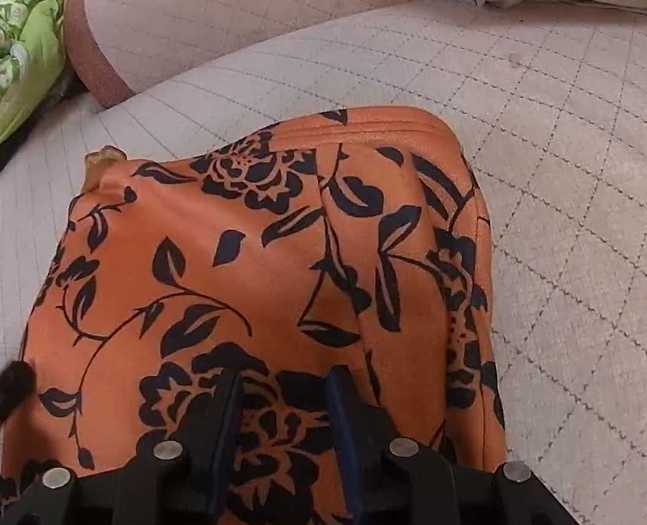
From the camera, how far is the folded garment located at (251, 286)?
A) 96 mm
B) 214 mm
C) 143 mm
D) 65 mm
C
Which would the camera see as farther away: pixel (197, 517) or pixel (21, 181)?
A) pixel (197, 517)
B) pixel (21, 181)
B
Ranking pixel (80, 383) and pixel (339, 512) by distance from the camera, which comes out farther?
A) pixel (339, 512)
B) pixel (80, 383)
B
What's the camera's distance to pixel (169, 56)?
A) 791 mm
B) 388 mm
B
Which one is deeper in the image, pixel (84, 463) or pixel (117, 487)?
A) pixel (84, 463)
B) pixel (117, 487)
A
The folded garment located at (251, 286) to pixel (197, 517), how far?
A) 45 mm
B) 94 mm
B
